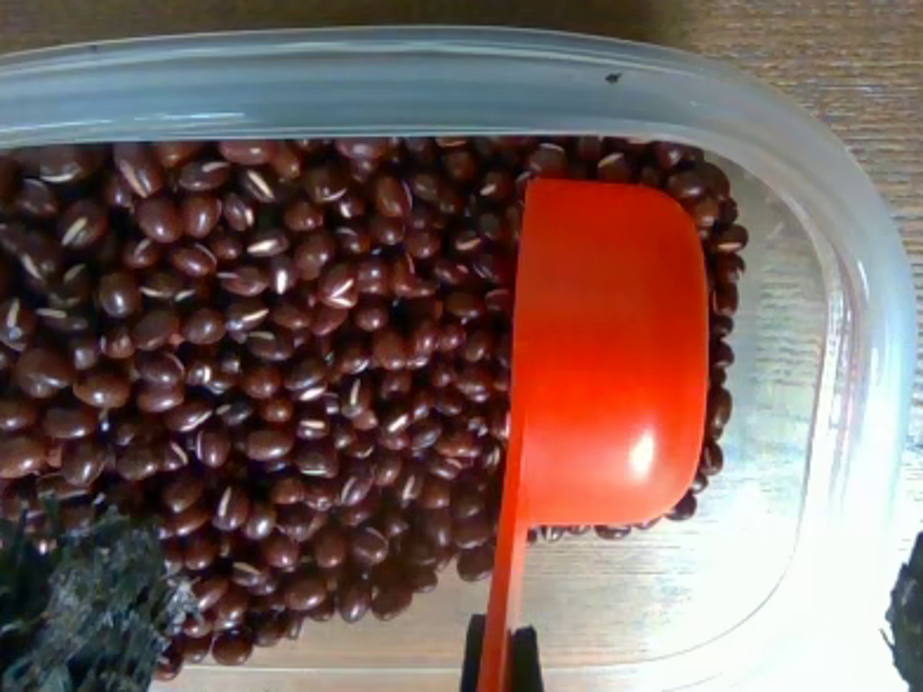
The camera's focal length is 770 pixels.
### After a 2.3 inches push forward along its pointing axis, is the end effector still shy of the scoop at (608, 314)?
no

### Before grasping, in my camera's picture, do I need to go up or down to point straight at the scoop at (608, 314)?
up

